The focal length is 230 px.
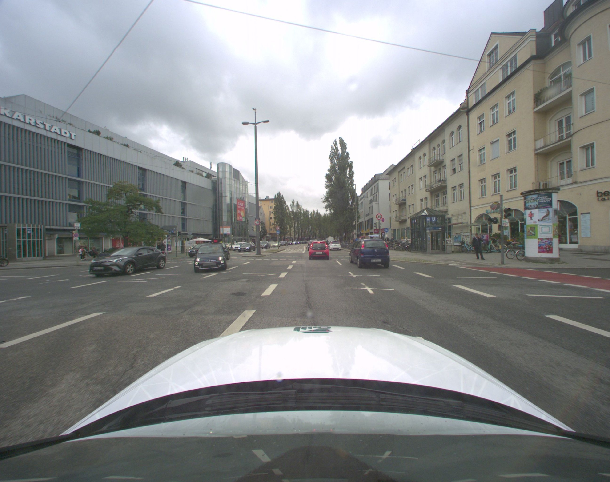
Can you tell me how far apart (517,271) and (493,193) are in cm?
2085

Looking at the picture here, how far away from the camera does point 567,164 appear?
63.8 feet

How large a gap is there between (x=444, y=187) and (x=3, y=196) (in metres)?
60.8

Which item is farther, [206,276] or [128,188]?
[128,188]

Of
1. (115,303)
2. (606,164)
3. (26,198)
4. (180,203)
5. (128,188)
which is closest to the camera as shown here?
(115,303)

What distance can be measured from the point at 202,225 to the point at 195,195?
8.34 meters

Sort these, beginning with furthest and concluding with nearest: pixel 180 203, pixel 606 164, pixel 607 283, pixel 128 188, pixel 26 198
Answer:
pixel 180 203 > pixel 26 198 > pixel 128 188 > pixel 606 164 > pixel 607 283

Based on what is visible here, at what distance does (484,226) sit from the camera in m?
28.9

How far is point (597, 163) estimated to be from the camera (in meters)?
15.8

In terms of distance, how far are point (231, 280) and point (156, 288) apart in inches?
97.8

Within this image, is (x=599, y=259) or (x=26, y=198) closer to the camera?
(x=599, y=259)

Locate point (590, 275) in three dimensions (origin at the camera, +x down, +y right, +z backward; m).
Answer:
(1.35, 10.81, -8.77)

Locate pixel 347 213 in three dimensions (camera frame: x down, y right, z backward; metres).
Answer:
(-6.95, 10.29, -61.02)

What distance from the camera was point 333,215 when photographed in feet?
219

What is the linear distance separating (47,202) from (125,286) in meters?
40.5

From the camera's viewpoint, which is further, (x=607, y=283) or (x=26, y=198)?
(x=26, y=198)

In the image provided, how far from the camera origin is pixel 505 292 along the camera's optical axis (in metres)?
6.31

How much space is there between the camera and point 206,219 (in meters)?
66.6

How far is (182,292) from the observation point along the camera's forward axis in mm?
6971

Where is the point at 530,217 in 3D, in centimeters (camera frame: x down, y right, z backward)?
(-127, 1288, -1328)

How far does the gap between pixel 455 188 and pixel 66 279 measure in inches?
1598

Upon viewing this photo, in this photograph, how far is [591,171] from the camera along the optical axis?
53.0 feet

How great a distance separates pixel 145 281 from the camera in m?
9.72
